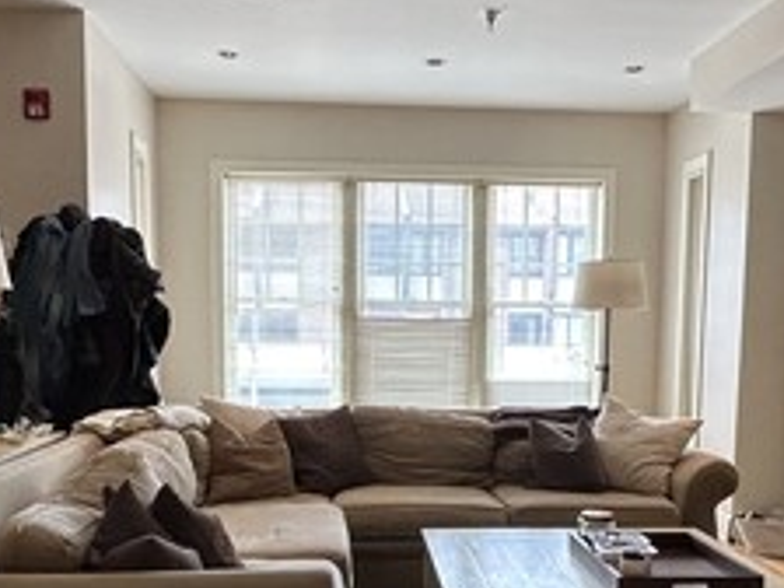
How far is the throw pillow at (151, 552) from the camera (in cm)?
207.1
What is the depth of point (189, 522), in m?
2.291
